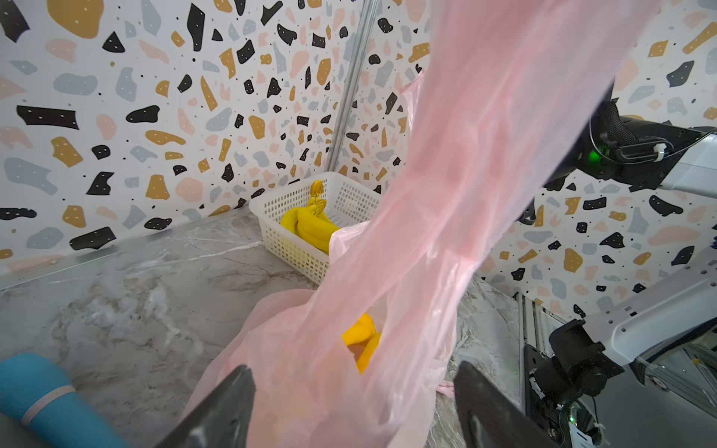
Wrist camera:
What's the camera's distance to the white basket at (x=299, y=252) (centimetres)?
Approximately 48.2 centimetres.
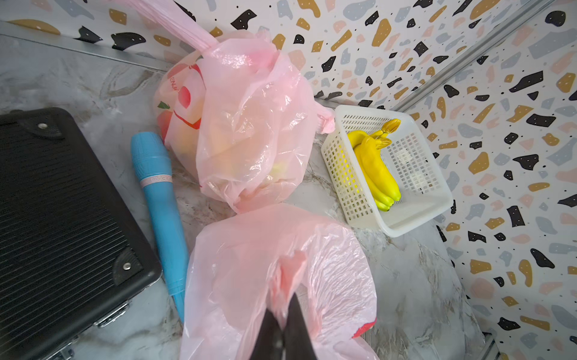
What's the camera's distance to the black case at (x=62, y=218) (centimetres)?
Approximately 18.6 centimetres.
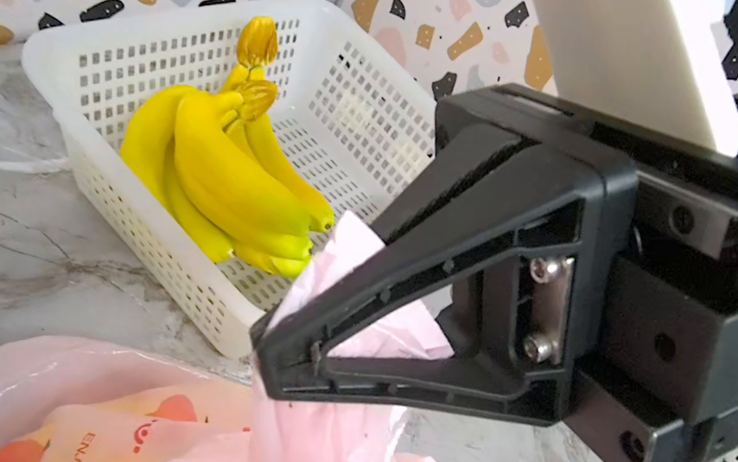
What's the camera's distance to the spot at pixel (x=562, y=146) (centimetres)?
Approximately 13.7 centimetres.
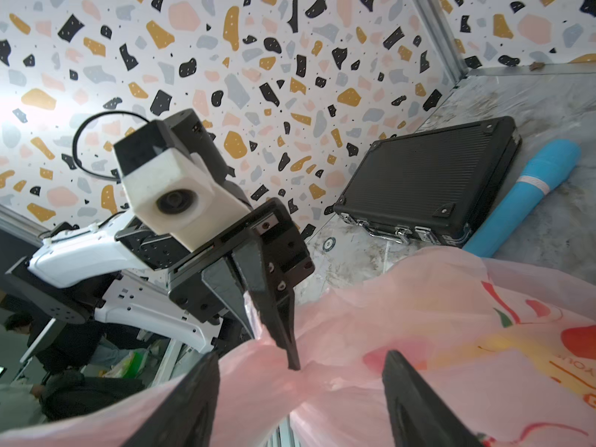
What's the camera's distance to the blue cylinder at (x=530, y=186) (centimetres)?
Approximately 32.3 centimetres.
